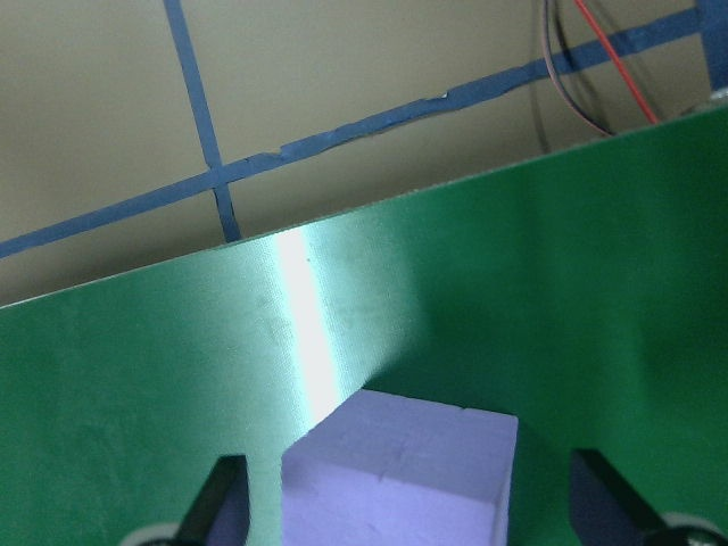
> Assess if pixel (288,84) is at a larger distance from the camera than pixel (678,191).
yes
> Depth-wise, which is further back, pixel (15,134) or pixel (636,114)?
pixel (15,134)
> Measure the straight-line distance from pixel (15,134) to pixel (159,457).
23.8 cm
> Give me the direct distance from pixel (423,187) to pixel (678,191).
11.7 cm
